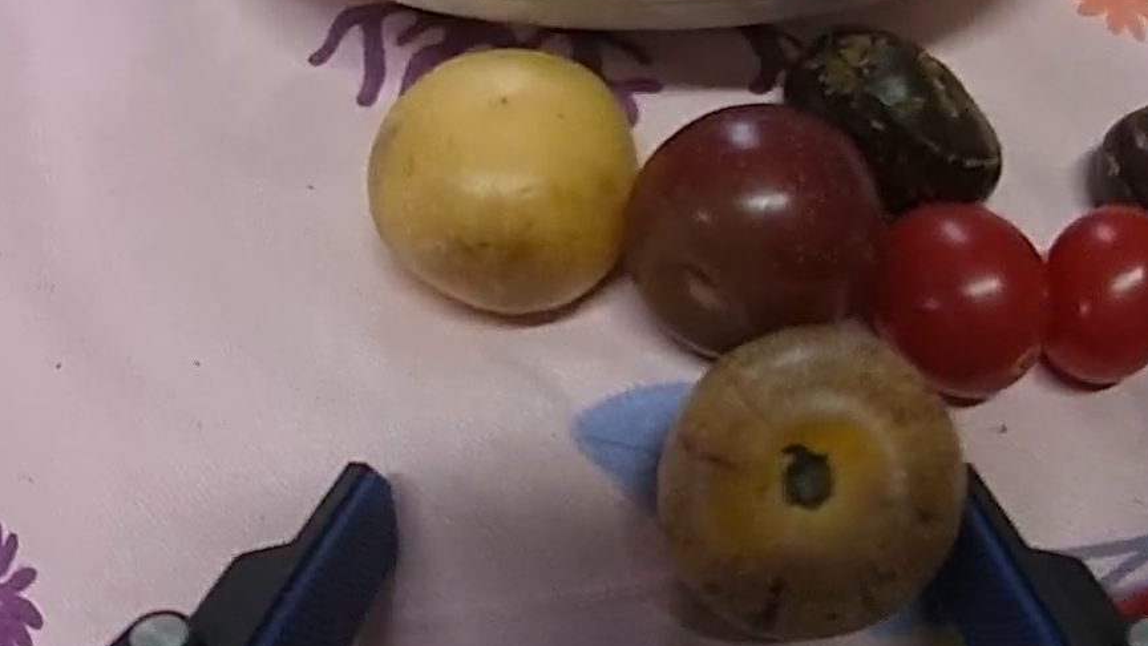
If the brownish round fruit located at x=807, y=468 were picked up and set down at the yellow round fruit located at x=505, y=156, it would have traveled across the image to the left.
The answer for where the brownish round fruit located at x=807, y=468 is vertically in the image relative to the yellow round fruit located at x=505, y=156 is down.
